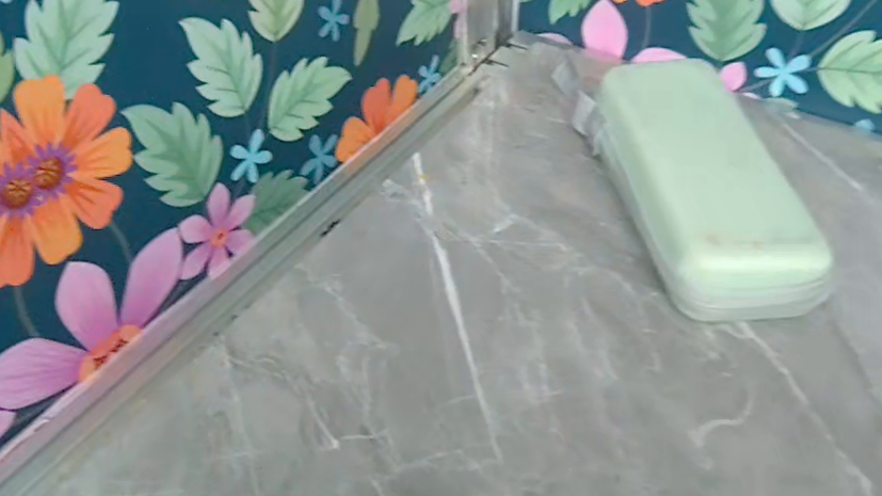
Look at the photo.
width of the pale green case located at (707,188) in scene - 7.7 cm
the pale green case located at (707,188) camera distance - 34.5 cm
